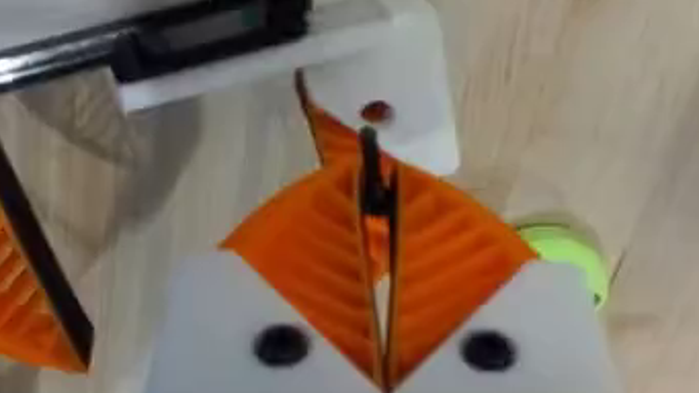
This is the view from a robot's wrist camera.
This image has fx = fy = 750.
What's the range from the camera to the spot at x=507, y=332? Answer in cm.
16.0 cm

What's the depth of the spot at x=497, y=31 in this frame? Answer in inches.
15.6 in

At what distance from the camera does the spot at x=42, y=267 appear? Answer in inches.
9.3 in

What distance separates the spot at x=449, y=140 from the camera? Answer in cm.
22.8 cm

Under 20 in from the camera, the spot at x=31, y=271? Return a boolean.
true

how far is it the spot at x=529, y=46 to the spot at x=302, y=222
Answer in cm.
25.9 cm

